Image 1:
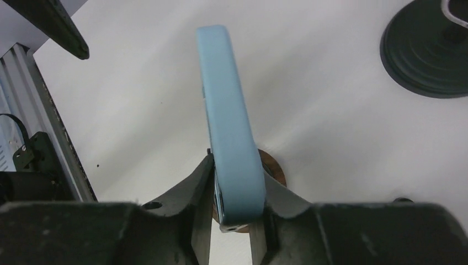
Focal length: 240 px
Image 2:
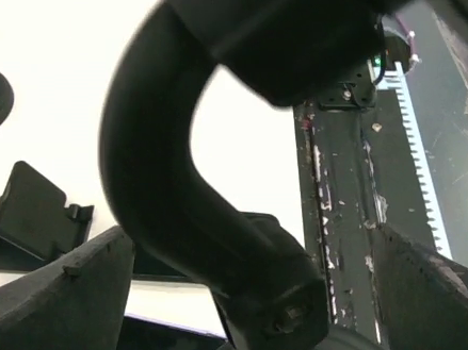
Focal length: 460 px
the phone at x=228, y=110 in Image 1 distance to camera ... 8.7 centimetres
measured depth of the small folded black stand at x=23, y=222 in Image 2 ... 39.2 centimetres
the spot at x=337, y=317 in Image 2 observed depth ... 42.3 centimetres
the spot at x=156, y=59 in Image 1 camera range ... 34.8 centimetres
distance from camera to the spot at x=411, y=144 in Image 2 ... 52.6 centimetres
